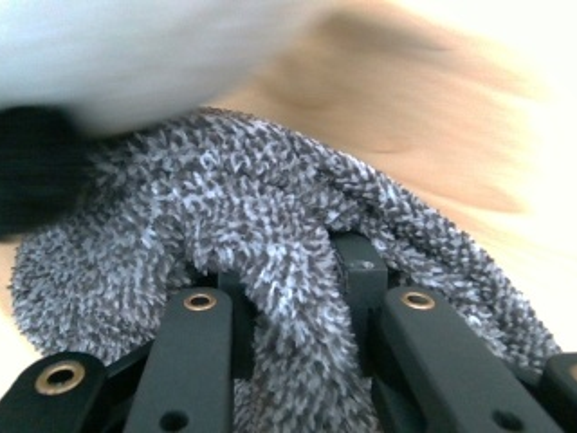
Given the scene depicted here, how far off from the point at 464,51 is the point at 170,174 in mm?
171

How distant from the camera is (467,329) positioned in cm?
6.8

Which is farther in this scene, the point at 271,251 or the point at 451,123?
the point at 451,123

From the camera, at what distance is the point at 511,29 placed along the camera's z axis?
0.653 ft

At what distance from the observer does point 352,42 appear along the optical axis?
0.687 feet

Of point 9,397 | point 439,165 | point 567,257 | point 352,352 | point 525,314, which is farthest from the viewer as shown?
point 439,165

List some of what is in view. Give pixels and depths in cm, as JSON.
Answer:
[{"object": "cloth", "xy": [251, 244], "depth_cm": 8.0}]

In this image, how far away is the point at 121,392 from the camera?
6.2 centimetres

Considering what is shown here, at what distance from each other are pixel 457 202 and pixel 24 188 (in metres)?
0.144

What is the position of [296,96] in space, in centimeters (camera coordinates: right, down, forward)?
(0.4, -5.9, 19.5)

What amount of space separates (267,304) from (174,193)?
0.032m

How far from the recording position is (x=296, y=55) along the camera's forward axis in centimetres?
21.0

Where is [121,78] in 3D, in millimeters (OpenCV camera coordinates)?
(-35, -29, 78)

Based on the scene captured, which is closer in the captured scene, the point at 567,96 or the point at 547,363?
the point at 547,363

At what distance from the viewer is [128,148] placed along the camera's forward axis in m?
0.086

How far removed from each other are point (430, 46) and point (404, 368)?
7.18 inches

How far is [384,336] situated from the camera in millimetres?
73

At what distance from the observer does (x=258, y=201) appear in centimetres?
8.3
